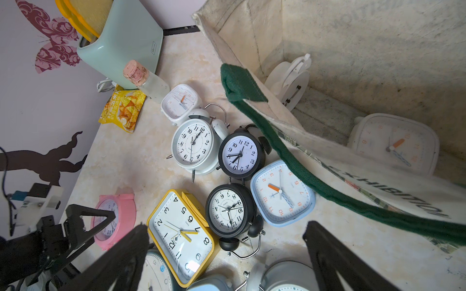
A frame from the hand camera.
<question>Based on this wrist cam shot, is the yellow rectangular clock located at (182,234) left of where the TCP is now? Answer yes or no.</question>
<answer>yes</answer>
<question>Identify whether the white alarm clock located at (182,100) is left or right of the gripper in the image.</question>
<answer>left</answer>
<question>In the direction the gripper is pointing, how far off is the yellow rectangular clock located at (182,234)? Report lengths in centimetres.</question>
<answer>14.5 centimetres</answer>
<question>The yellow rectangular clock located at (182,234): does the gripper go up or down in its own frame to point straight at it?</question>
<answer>down</answer>
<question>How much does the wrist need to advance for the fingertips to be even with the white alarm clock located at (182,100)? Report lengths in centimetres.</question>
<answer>35.3 centimetres</answer>
